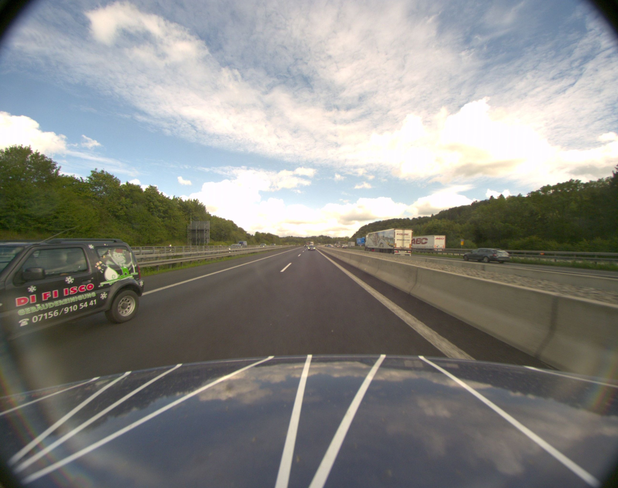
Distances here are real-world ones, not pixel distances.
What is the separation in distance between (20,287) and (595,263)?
28873 millimetres

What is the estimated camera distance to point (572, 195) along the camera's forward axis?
61636mm

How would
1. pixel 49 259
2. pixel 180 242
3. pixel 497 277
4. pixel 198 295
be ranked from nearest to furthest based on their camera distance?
pixel 49 259, pixel 497 277, pixel 198 295, pixel 180 242

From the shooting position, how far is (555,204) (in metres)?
60.9

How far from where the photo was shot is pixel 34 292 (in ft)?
10.2

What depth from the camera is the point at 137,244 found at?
126 ft

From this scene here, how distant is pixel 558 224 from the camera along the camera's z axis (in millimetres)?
58287

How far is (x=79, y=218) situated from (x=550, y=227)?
338 feet

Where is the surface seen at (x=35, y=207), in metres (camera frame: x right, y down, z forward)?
(-31.91, -4.53, 25.19)

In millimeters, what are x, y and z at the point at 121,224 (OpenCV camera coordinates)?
(-32720, -3833, 37643)

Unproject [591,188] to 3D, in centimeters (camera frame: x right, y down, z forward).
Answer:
(7128, -1471, 5495)

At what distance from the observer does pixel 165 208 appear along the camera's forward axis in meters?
48.6

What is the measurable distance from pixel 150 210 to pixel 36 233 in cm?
2326

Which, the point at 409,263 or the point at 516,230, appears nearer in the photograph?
the point at 409,263

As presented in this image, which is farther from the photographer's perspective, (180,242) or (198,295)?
(180,242)

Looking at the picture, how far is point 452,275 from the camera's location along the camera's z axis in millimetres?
6891

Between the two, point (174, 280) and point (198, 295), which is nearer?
point (198, 295)

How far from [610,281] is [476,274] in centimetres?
1017

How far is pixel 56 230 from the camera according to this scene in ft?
88.7

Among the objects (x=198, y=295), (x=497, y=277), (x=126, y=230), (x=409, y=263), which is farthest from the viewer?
(x=126, y=230)

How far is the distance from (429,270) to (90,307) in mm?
9134

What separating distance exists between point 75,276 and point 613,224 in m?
80.2

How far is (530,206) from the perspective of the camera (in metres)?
58.7
